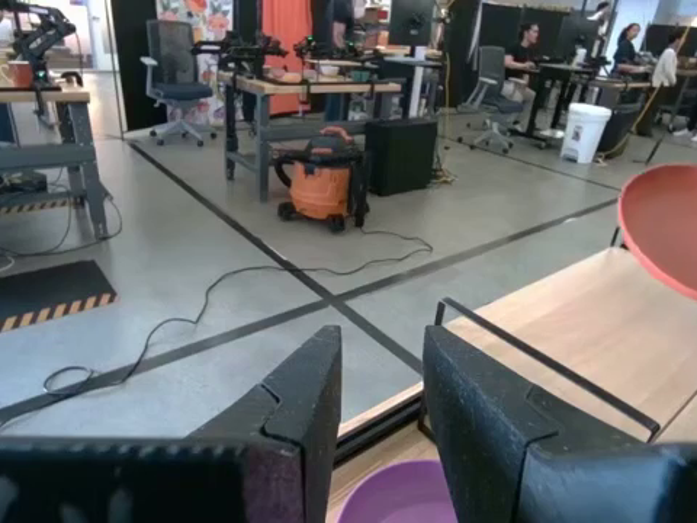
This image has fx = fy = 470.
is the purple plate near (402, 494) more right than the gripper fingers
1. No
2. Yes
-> 2.
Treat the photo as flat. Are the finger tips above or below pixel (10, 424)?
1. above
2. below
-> 1.
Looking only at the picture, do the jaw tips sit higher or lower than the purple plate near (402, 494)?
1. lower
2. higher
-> 2.
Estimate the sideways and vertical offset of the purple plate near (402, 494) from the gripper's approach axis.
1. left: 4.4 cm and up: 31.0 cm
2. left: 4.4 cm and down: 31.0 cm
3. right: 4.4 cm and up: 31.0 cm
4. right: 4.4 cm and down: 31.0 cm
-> 4.
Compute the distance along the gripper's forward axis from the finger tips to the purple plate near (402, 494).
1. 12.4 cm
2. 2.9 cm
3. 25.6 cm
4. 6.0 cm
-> 3.
